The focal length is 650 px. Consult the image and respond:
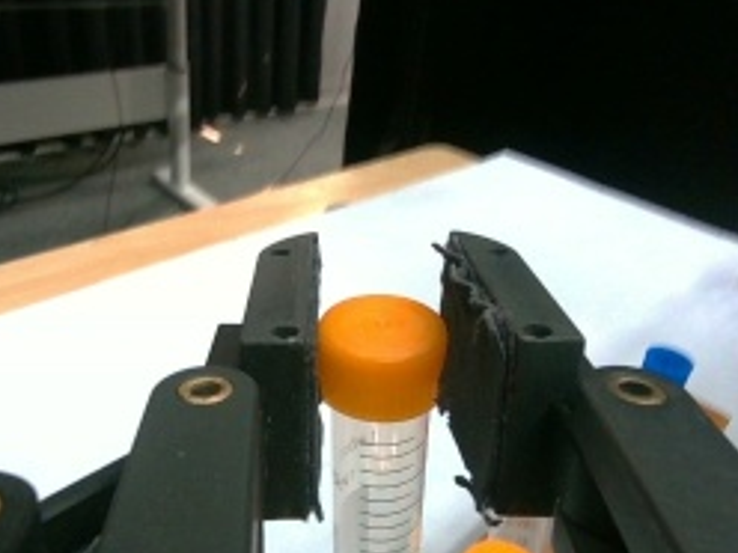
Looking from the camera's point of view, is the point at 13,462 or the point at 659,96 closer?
the point at 13,462

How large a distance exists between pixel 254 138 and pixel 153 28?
21.78 inches

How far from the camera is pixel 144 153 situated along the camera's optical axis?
2.280 m

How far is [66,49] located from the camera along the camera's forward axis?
6.467ft

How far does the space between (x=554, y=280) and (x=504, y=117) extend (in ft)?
3.516

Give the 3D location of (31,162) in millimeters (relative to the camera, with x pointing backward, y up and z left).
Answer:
(-2097, 388, 1143)

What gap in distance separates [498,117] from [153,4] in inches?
50.57

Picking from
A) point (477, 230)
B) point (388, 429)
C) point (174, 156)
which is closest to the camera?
point (388, 429)

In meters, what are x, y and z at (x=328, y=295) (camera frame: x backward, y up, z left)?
(-0.478, -0.014, 0.030)

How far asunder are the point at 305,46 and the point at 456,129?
4.296ft

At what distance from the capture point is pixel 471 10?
1519mm

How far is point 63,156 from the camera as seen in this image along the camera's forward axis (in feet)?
7.147

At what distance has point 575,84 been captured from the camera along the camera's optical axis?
136.6 centimetres

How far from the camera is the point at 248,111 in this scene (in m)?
2.651

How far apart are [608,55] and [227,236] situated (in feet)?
3.330

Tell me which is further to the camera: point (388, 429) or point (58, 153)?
point (58, 153)

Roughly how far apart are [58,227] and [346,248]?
4.876ft

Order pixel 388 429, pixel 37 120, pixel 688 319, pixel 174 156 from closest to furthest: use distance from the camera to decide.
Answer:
pixel 388 429
pixel 688 319
pixel 37 120
pixel 174 156

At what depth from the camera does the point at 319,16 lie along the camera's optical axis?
8.763 feet

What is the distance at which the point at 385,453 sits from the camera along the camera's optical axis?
97mm

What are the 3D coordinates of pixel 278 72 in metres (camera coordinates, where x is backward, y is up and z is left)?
(-2.667, 0.852, 0.382)

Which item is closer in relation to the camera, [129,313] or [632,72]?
[129,313]

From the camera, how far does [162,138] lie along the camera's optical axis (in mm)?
2414
